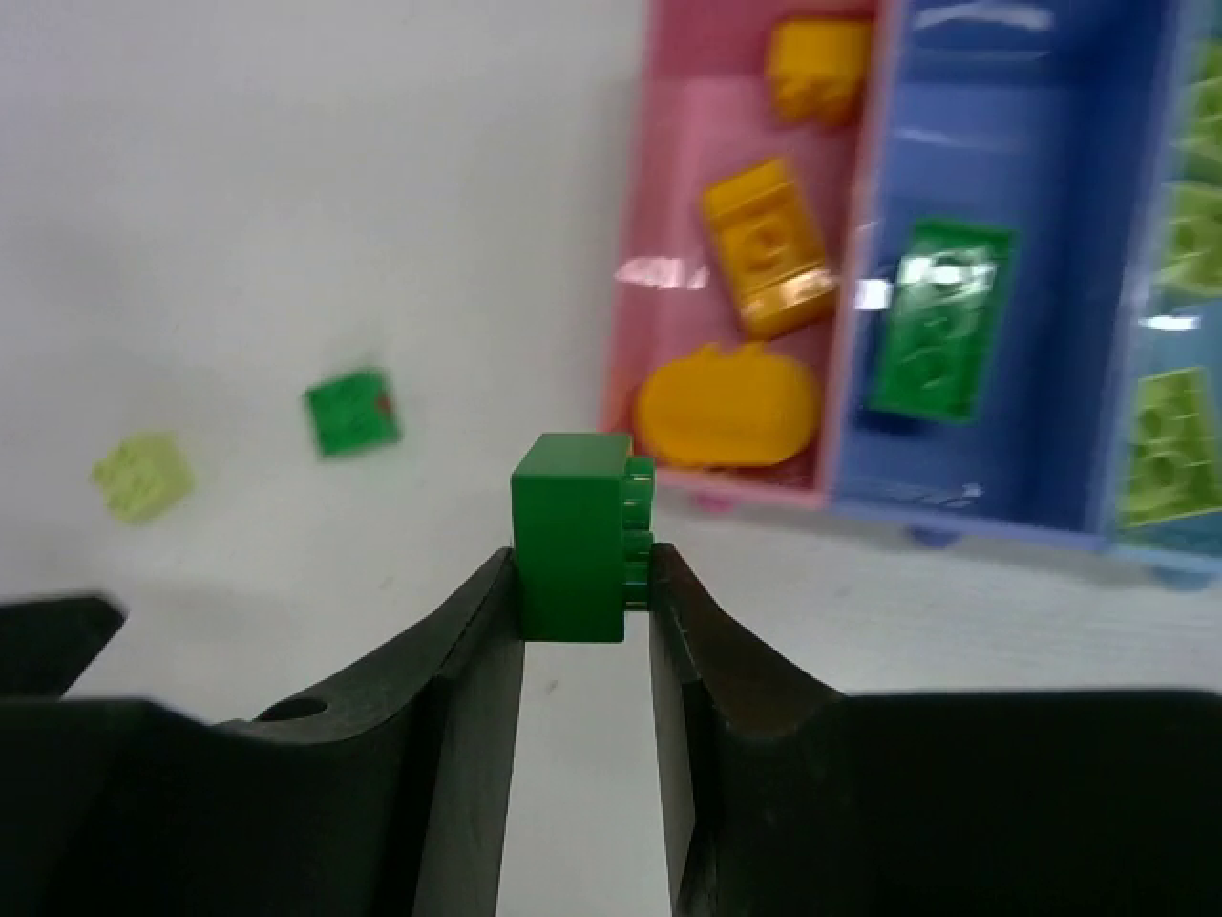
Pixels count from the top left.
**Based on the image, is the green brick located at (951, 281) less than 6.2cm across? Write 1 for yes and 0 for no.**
1

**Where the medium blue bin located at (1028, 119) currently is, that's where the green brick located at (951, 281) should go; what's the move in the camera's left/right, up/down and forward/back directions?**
right 3.8cm, up 6.4cm and forward 2.2cm

